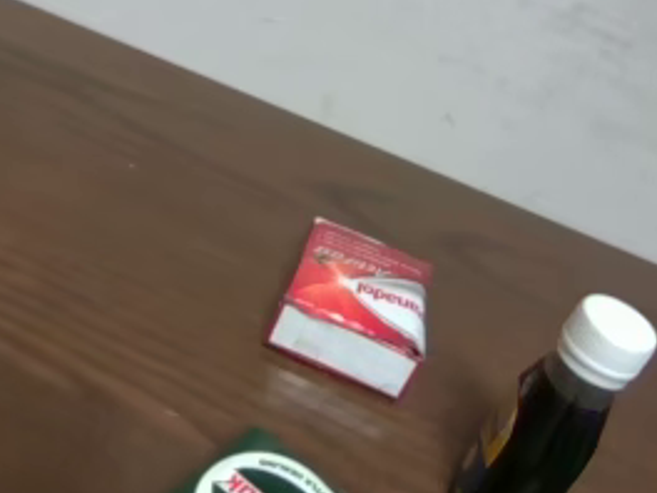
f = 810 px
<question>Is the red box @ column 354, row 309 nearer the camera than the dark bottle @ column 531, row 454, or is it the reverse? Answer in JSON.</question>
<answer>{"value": "dark bottle"}</answer>
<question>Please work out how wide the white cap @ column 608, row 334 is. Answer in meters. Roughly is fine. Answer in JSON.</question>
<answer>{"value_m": 0.03}</answer>
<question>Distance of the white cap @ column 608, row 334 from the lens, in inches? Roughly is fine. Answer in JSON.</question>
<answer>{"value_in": 11}</answer>
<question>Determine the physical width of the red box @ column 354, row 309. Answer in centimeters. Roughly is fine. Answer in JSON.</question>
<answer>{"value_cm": 7}</answer>
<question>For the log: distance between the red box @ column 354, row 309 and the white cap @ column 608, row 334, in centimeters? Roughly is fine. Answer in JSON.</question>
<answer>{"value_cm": 12}</answer>
